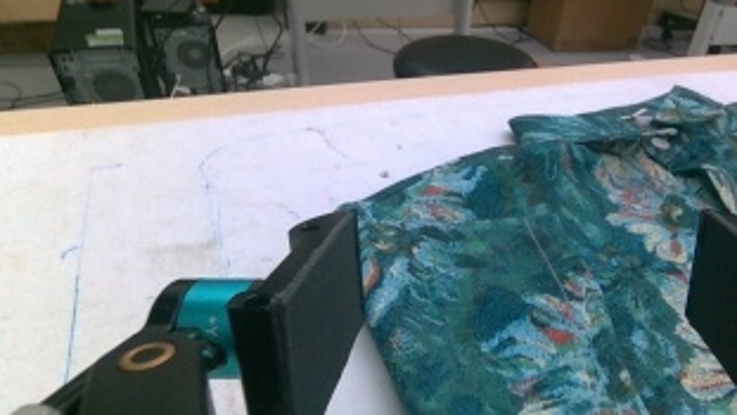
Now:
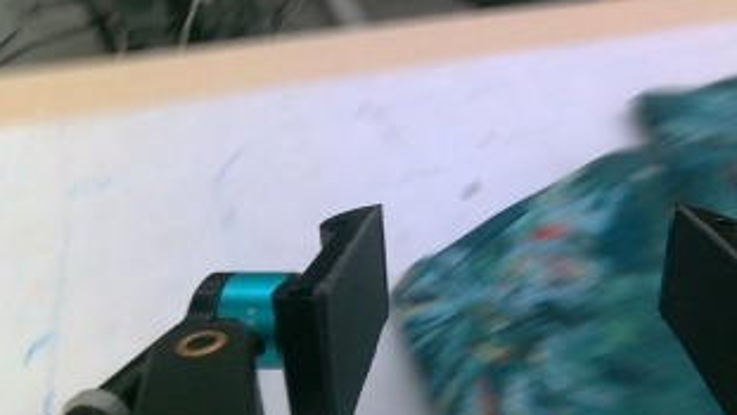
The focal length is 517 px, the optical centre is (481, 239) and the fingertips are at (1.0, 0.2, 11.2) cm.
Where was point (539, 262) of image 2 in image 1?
[429, 206]
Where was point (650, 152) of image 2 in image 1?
[511, 146]
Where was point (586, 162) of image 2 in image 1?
[467, 154]
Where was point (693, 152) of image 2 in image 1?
[541, 145]
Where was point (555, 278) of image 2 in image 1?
[439, 217]
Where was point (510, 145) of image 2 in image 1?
[417, 149]
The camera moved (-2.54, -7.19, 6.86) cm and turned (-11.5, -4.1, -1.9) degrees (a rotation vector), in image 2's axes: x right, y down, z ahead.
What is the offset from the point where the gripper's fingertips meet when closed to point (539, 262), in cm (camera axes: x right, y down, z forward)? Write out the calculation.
Same point in image 1: (429, 206)
Lens distortion: small
Without the rotation = (429, 206) rotated by (11.5, 4.1, 1.9) degrees = (468, 98)
Parallax in y = 98 − 262 = -164 px
Pixels from centre = 98 − 239 = -141 px
Depth = (focal length × move down − pixels from centre × move ahead) / parallax = (517 × (-7.19) − (-141) × 6.86) / (-164) = (-3717.23 − (-967.26)) / (-164) = -2749.97 / (-164) = 16.8 cm
Right of the camera = (x − centre x) × depth / focal length = (539 − 481) × 16.8 / 517 = 1.9 cm
Down from the camera = (y − centre y) × depth / focal length = (262 − 239) × 16.8 / 517 = 0.7 cm
Offset = (right, down, depth) − fingertips = (1.9, 0.7, 16.8) − (1.0, 0.2, 11.2) = (0.9, 0.5, 5.6) cm
Between the fingers? no
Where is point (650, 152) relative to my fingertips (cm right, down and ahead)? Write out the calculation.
Same point in image 1: (511, 146)
Lens distortion: small
Without the rotation = (511, 146) rotated by (11.5, 4.1, 1.9) degrees = (556, 34)
Parallax in y = 34 − 152 = -118 px
Pixels from centre = 34 − 239 = -205 px
Depth = (focal length × move down − pixels from centre × move ahead) / parallax = (517 × (-7.19) − (-205) × 6.86) / (-118) = (-3717.23 − (-1406.3)) / (-118) = -2310.93 / (-118) = 19.6 cm
Right of the camera = (x − centre x) × depth / focal length = (650 − 481) × 19.6 / 517 = 6.4 cm
Down from the camera = (y − centre y) × depth / focal length = (152 − 239) × 19.6 / 517 = -3.3 cm
Offset = (right, down, depth) − fingertips = (6.4, -3.3, 19.6) − (1.0, 0.2, 11.2) = (5.4, -3.5, 8.4) cm
Between the fingers? no
